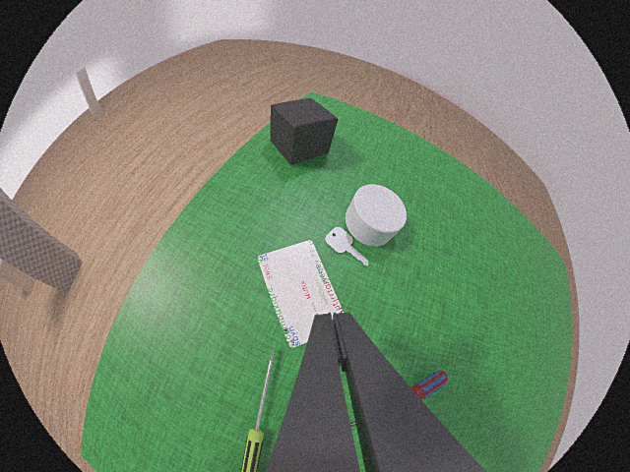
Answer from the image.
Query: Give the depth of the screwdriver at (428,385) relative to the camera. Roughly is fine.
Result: Close to 13 cm.
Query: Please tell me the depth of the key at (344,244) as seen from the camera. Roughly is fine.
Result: Roughly 20 cm.
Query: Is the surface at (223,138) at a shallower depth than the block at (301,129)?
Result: Nope.
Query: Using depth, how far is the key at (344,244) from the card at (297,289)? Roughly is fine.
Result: My estimate is 6 cm.
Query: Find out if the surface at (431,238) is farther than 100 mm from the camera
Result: Yep.
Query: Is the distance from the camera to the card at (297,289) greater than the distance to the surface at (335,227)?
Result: Nope.
